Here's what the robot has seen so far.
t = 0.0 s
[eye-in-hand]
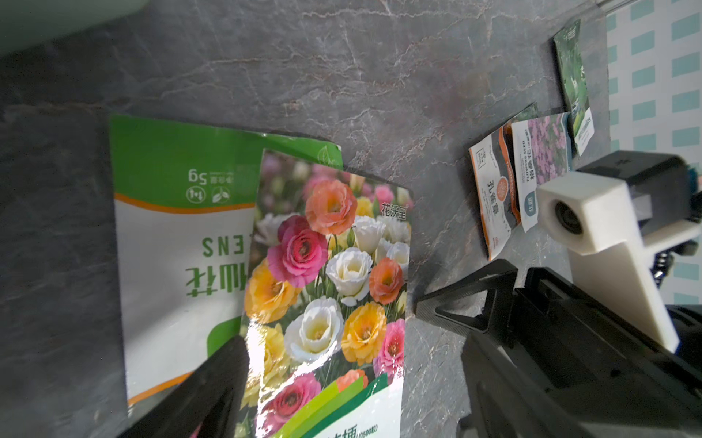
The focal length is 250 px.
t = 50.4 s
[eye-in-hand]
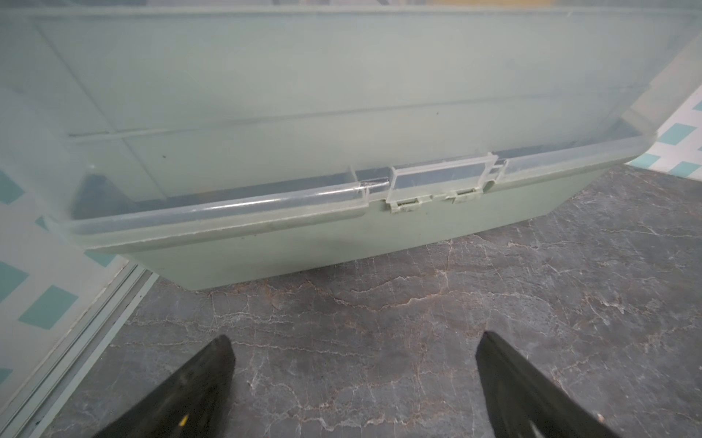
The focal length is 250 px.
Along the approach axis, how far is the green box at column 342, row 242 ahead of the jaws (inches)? 4.1
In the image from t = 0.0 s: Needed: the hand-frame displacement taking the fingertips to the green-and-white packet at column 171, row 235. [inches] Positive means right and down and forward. -3.2, -1.2, 1.2
